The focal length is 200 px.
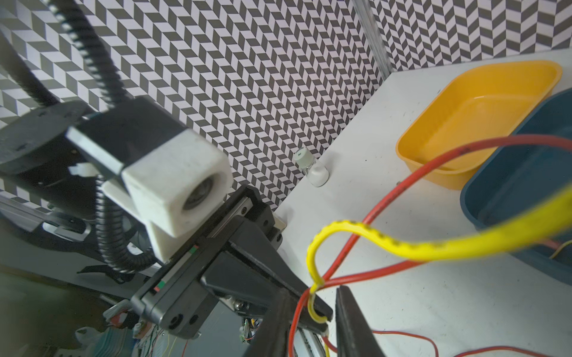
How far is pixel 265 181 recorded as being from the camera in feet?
2.37

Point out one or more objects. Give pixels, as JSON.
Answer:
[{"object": "yellow cable", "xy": [312, 256]}, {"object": "red cable", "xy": [411, 179]}]

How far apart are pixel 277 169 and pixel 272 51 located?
0.35 meters

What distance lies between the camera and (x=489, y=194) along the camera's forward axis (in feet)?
1.02

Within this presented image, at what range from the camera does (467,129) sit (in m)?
0.44

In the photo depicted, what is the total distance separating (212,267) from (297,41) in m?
0.69

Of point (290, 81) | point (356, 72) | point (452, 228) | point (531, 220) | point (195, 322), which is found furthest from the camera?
point (356, 72)

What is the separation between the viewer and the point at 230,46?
55.0cm

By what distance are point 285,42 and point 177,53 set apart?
30.1 cm

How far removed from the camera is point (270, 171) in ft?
2.36

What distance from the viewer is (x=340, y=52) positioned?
70.0 centimetres

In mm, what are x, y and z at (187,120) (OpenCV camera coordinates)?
(-330, -172, 561)

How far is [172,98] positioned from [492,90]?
2.529ft

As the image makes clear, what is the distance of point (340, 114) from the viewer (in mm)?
769

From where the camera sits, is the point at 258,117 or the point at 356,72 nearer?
the point at 258,117

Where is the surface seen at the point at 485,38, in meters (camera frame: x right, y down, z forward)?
(0.443, -0.339, 0.486)

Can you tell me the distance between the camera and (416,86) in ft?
2.11

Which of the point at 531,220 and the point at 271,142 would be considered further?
the point at 271,142
